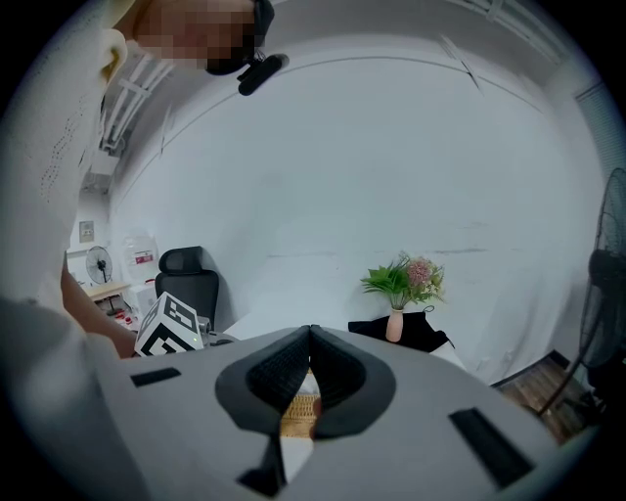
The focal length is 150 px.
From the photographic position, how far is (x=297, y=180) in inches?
23.11

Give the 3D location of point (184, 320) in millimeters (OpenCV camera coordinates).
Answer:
(-162, 85, 142)

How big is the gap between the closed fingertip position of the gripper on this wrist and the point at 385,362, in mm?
64

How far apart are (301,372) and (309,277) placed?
0.54 metres

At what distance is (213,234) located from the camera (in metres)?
0.73

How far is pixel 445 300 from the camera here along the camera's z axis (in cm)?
48.9

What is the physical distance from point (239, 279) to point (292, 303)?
0.32 m

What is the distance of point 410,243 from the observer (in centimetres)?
50.9

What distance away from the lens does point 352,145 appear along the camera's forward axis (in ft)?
1.69

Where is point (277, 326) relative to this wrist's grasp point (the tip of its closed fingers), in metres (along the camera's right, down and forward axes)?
(-0.149, 0.274, 0.502)

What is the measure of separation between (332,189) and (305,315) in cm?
56.2

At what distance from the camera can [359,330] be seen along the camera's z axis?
0.51 m

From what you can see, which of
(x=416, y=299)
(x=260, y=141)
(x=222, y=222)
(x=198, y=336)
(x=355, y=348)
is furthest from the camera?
(x=222, y=222)

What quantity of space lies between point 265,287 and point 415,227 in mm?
700

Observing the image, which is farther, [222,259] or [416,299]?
[222,259]

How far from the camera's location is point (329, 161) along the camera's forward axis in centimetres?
54.7

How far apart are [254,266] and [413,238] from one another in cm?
70.3

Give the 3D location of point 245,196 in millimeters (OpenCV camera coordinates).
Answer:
(-322, -275, 655)

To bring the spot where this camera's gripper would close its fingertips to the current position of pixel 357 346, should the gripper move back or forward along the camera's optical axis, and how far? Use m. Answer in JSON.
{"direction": "back", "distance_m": 0.030}

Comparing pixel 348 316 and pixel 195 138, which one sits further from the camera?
pixel 195 138

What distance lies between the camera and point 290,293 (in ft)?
2.15

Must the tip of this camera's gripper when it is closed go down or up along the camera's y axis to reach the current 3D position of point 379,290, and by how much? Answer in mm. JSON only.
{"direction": "down", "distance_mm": 73}

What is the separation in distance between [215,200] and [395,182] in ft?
2.89

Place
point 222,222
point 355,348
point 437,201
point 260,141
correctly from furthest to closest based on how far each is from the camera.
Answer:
1. point 222,222
2. point 260,141
3. point 437,201
4. point 355,348

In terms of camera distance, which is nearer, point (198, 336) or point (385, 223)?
point (198, 336)

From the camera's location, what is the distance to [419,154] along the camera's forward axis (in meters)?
0.45

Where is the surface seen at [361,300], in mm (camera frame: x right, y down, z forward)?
(204, 200, 582)
